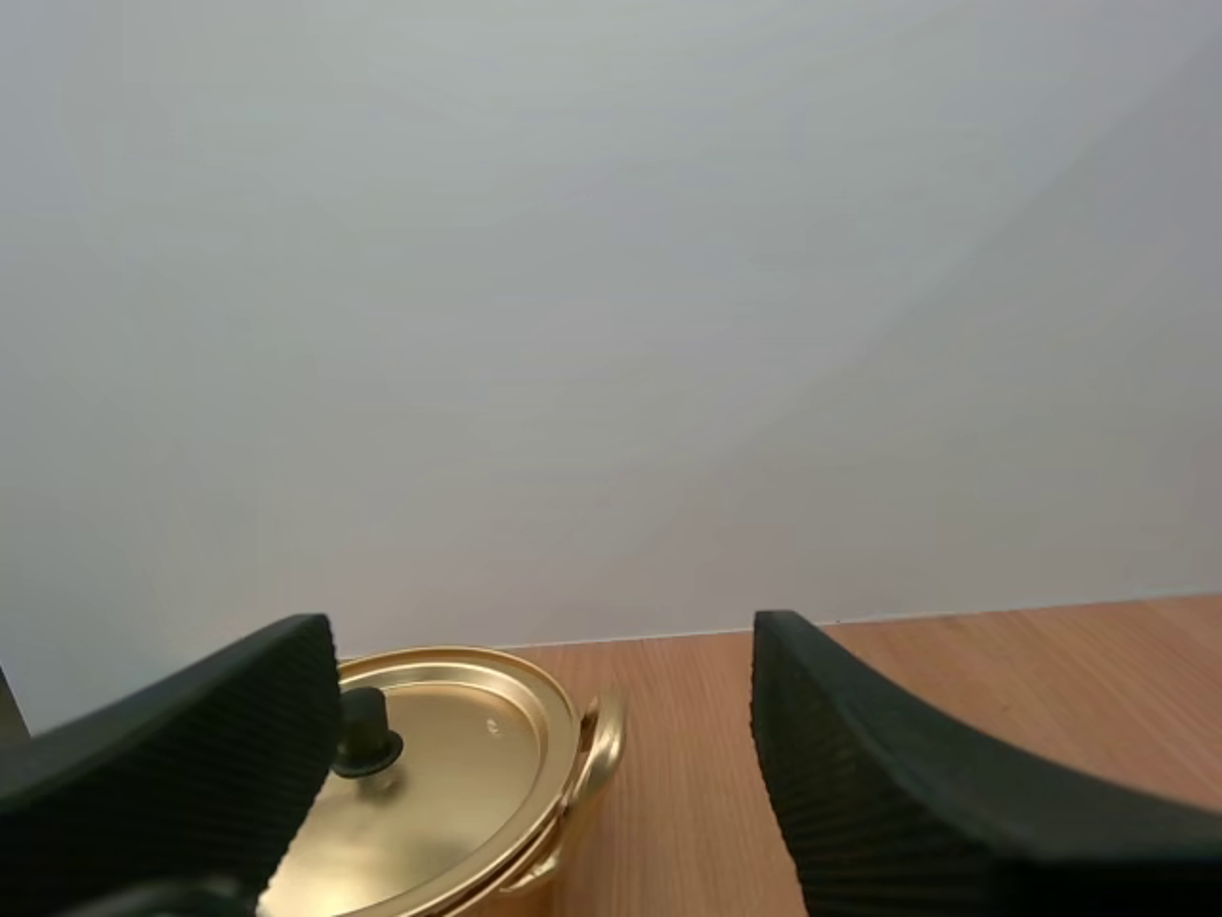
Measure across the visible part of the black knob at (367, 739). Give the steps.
Actual size ≈ 3.2 cm
Edge pixels: (367, 688), (367, 774)
Size in the image = 774 - 688 = 86 px
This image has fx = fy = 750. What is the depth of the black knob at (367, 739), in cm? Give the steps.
Distance = focal length * actual size / size in the image = 750 * 3.2 / 86 = 27.9 cm
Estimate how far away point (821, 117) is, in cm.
40.6
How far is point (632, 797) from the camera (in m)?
0.364
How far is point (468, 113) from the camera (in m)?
0.402
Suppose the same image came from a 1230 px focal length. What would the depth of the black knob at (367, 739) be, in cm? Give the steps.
Distance = focal length * actual size / size in the image = 1230 * 3.2 / 86 = 45.8 cm
